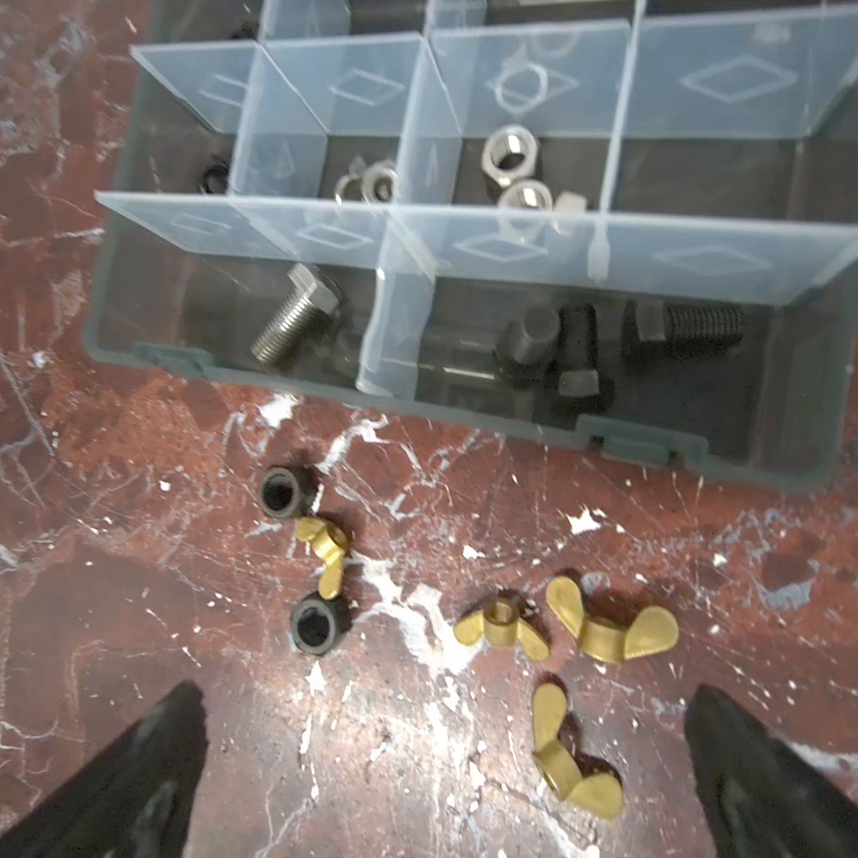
Input: Would shifting the gripper slightly rightward, as seen by the camera, bring it nearer to the brass wing nut seen at (608, 641)?
Output: yes
Input: Reading the photo row by row from the top, which of the brass wing nut seen at (608, 641) or the silver screw seen at (317, 299) would you reach first?
Output: the silver screw
Input: After mirroring the image left-to-right, is the brass wing nut seen at (608, 641) on the right or left side?
Output: left
